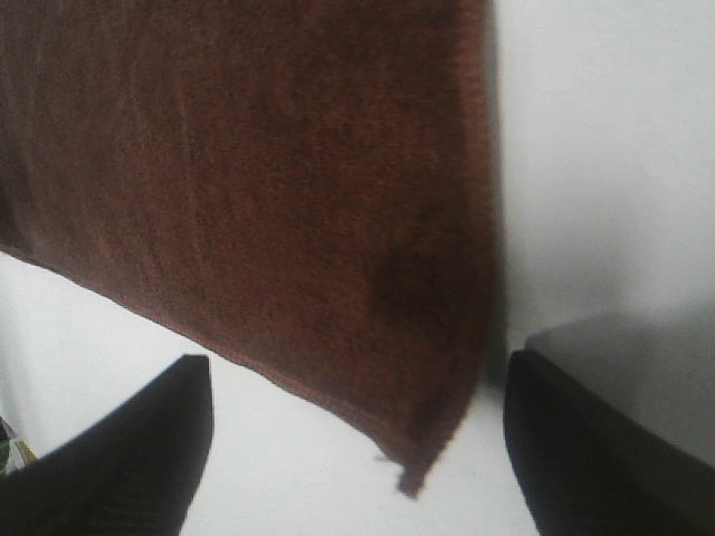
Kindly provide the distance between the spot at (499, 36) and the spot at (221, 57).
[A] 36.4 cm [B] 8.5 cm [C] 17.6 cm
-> [B] 8.5 cm
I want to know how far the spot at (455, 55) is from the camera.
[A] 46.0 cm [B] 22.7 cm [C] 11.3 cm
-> [C] 11.3 cm
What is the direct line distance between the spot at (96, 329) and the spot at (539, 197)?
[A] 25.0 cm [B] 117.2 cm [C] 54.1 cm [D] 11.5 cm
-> [A] 25.0 cm
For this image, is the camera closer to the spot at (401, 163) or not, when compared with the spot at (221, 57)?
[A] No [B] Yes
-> [B] Yes
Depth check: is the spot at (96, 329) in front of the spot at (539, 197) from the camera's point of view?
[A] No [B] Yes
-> [A] No
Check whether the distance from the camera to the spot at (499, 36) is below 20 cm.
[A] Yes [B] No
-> [A] Yes
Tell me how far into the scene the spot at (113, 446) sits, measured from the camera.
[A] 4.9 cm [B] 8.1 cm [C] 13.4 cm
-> [B] 8.1 cm
